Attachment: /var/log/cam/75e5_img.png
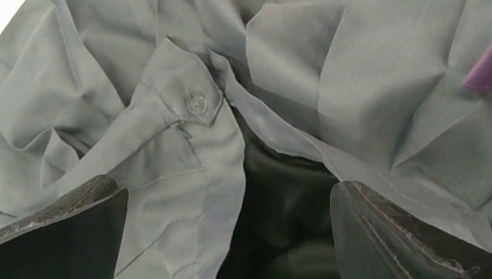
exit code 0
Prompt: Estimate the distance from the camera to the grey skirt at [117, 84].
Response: About 40 cm

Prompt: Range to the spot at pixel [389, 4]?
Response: About 31 cm

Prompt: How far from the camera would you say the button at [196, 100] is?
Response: About 36 cm

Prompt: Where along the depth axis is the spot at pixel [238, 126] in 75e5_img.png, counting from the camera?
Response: About 36 cm

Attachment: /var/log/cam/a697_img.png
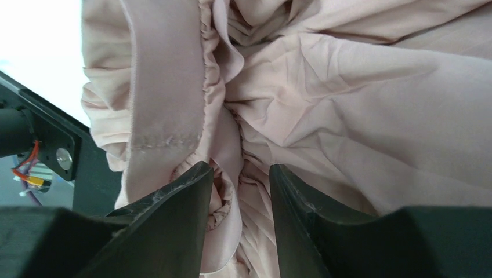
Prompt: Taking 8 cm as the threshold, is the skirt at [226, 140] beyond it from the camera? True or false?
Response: True

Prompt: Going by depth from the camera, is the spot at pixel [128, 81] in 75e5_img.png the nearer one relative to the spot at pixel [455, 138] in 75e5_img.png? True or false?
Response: False

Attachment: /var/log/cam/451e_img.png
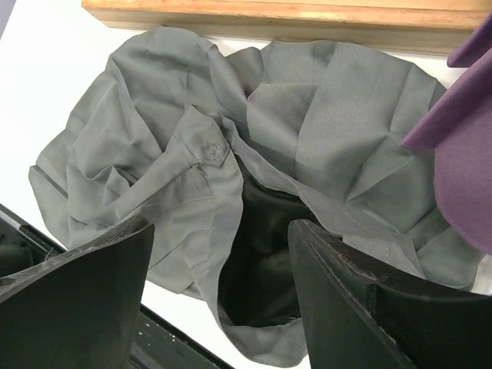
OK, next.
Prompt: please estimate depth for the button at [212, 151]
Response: About 35 cm

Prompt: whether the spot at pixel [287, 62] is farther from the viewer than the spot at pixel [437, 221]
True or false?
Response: True

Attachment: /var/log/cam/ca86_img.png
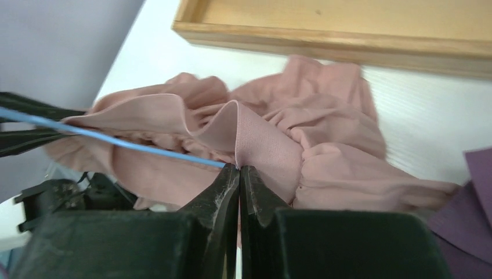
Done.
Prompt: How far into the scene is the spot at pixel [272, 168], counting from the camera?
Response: About 18 cm

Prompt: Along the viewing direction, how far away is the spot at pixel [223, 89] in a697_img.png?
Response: About 14 cm

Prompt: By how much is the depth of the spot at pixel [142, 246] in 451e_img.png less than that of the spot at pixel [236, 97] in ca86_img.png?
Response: 25 cm

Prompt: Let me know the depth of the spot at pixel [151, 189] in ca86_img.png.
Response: About 23 cm

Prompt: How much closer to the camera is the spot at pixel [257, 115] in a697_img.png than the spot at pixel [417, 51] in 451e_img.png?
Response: 18 cm

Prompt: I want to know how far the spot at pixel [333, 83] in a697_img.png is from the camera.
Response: About 12 cm

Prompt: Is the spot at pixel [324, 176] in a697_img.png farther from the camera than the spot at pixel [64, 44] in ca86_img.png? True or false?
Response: False

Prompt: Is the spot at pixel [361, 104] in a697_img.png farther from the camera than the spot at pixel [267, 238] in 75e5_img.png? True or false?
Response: False

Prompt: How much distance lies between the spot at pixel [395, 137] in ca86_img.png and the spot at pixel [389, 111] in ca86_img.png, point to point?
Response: About 3 cm

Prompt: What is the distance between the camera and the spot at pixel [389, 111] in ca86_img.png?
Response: About 31 cm

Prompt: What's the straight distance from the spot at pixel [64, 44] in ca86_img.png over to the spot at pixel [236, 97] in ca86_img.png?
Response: About 44 cm

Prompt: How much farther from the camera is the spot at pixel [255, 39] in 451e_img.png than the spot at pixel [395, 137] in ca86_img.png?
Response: 9 cm

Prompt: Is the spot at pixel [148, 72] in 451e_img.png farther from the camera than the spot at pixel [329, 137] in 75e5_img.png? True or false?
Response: True

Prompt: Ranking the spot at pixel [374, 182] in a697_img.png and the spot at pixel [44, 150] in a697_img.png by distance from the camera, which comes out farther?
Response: The spot at pixel [44, 150] in a697_img.png

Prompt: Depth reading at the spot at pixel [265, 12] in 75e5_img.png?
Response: About 32 cm

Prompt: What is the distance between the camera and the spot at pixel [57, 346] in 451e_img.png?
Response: About 6 cm

